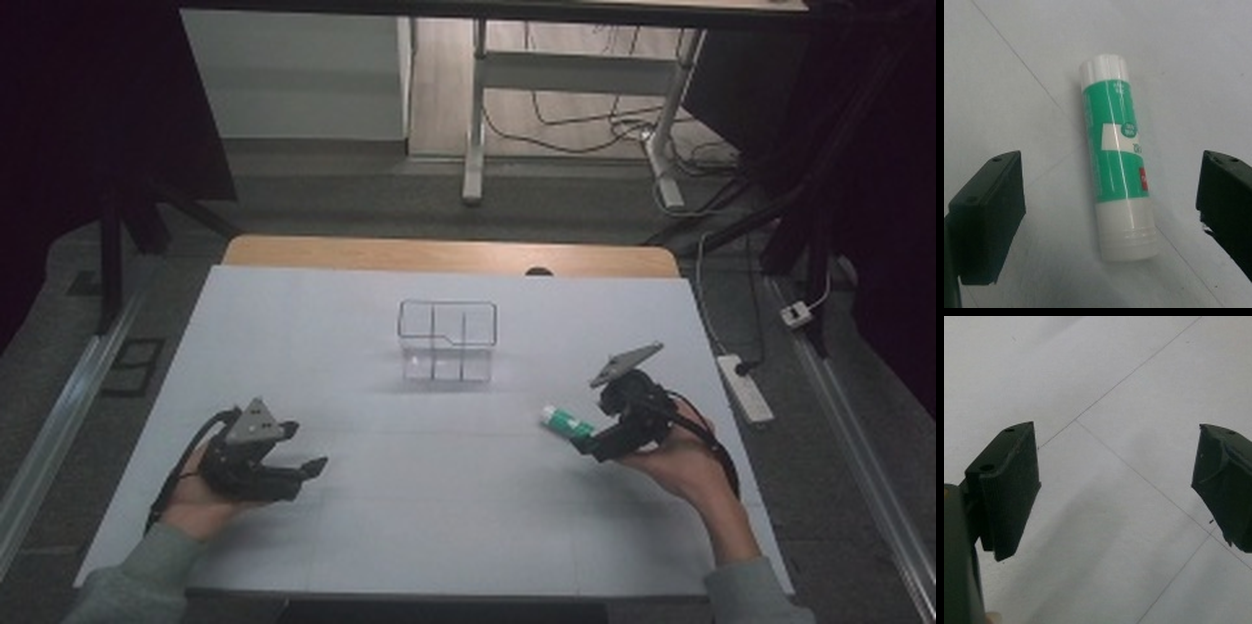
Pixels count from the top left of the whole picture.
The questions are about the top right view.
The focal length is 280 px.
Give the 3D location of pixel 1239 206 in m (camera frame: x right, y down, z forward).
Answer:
(0.039, 0.014, 0.078)

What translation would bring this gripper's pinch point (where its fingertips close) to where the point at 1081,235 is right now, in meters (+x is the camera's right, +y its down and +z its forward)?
(-0.012, 0.035, 0.027)

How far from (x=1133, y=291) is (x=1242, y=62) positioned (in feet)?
0.47

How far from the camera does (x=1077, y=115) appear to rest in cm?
15.4

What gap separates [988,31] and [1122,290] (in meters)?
0.16

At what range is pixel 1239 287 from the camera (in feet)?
0.46

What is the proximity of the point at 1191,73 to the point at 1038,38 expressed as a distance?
92 millimetres

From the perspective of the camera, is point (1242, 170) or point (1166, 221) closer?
point (1242, 170)

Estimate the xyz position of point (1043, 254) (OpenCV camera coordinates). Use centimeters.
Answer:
(-2.7, 5.0, 13.7)

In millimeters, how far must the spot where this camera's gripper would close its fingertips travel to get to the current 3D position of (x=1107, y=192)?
14

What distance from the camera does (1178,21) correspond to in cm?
17.1

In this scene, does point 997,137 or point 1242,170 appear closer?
point 1242,170

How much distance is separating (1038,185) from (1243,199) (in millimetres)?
98

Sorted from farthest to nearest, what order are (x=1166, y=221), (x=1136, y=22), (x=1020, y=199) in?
(x=1136, y=22), (x=1166, y=221), (x=1020, y=199)

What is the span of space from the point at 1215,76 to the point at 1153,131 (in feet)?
0.17

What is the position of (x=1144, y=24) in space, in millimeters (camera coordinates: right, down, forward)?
(28, -78, 169)

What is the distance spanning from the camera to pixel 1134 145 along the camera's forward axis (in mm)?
128

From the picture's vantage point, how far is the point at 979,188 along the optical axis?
0.239ft

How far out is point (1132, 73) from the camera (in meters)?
0.16

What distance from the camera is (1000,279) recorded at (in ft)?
0.44

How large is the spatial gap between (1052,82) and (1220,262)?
0.424 ft

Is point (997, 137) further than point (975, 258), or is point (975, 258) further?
point (997, 137)

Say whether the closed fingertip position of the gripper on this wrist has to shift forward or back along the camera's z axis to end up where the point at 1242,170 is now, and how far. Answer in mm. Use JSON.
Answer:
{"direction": "back", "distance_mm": 28}

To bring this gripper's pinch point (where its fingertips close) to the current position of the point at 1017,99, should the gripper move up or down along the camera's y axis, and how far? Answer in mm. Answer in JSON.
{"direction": "up", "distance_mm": 37}

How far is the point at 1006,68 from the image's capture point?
158 mm

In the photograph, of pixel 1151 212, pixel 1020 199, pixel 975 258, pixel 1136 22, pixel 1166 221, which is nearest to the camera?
pixel 975 258

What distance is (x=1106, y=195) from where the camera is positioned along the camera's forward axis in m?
0.12
